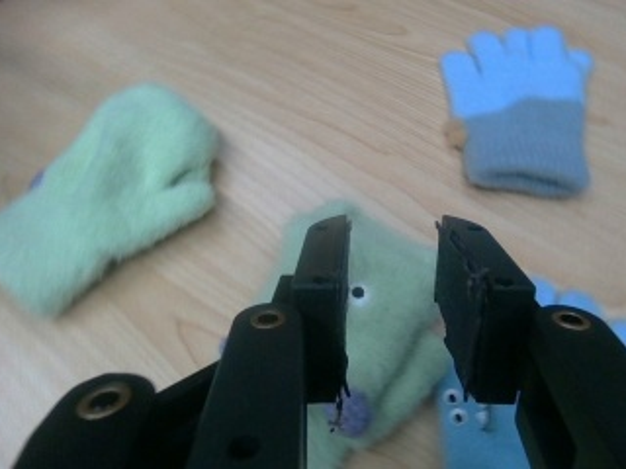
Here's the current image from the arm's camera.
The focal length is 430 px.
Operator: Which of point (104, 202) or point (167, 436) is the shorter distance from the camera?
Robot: Point (167, 436).
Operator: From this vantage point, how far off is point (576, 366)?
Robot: 57 millimetres.
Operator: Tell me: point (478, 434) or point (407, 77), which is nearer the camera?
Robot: Point (478, 434).
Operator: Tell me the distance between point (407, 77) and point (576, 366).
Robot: 226 millimetres.
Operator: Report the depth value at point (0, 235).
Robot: 190 millimetres.
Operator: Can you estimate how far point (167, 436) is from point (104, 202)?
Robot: 152 millimetres.
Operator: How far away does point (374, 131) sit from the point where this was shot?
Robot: 230 millimetres.
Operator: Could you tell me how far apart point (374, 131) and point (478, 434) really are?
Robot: 155 millimetres.
